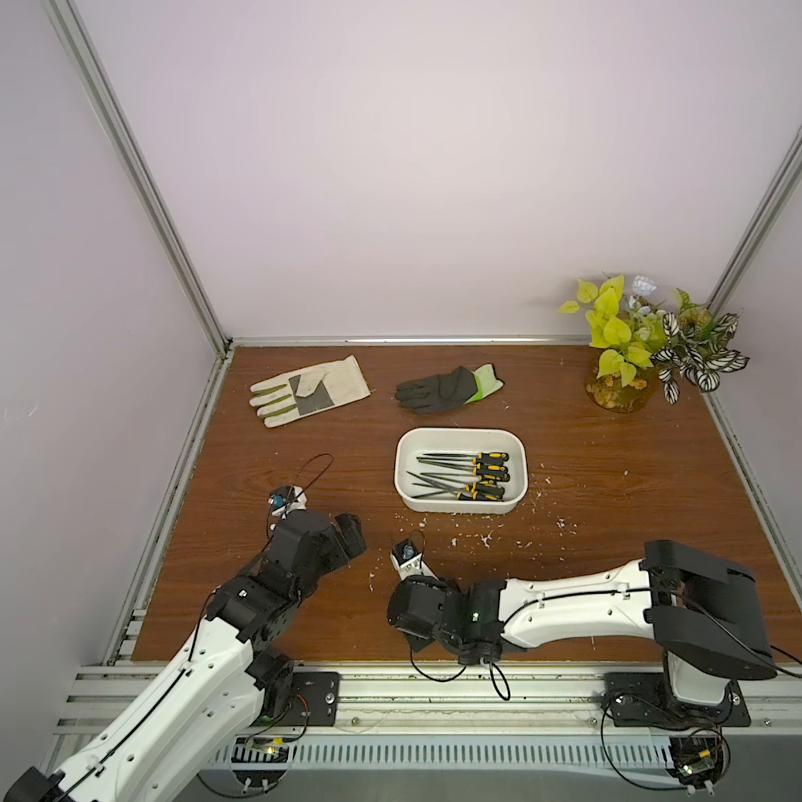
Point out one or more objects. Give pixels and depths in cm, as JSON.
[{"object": "artificial green leafy plant", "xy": [625, 343], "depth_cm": 94.1}, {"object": "beige grey work glove", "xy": [280, 399], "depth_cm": 112.5}, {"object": "black green work glove", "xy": [448, 391], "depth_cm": 112.7}, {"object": "amber glass plant vase", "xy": [607, 391], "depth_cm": 109.7}]
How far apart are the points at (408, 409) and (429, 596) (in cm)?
53.5
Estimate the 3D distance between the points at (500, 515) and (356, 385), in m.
0.445
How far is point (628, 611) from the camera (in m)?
0.465
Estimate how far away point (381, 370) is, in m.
1.181
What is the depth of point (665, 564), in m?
0.465
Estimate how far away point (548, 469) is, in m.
1.013
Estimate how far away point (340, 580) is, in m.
0.868
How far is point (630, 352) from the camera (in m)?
0.928
